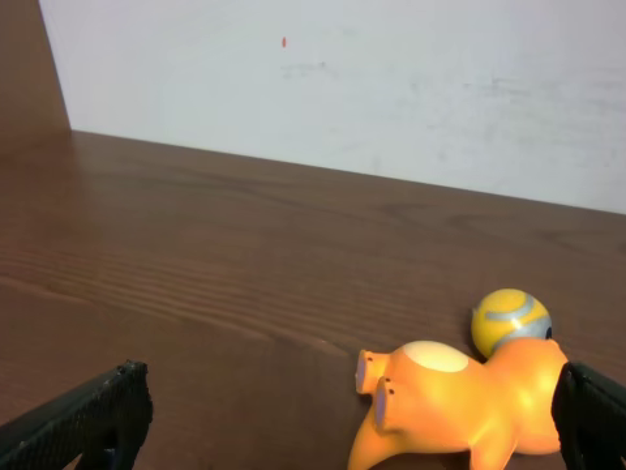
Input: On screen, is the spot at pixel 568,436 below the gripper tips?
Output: Yes
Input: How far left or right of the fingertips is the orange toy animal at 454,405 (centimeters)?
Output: right: 5.7
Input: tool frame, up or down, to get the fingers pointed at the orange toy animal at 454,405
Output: down
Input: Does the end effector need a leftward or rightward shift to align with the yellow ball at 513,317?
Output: right
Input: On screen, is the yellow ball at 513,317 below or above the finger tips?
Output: Above
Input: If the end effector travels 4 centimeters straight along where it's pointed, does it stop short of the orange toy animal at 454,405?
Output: Yes
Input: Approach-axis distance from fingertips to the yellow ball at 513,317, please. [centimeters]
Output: 17.3
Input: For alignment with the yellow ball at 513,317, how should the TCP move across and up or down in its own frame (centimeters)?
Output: right: 11.9, down: 11.2
